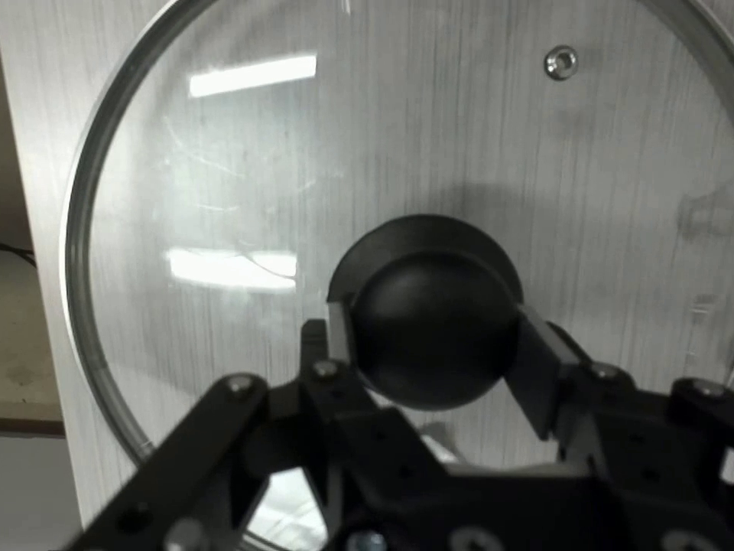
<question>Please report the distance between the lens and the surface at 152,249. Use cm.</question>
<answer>Close to 21.2 centimetres.</answer>
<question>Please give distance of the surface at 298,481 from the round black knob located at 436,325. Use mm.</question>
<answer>Around 113 millimetres, point to point.</answer>
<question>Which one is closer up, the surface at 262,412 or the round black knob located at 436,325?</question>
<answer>It's the surface at 262,412.</answer>
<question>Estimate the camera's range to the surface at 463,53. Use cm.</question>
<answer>Around 18.5 centimetres.</answer>
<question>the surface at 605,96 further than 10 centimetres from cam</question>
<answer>yes</answer>
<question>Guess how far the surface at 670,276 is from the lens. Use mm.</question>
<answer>201 millimetres, roughly.</answer>
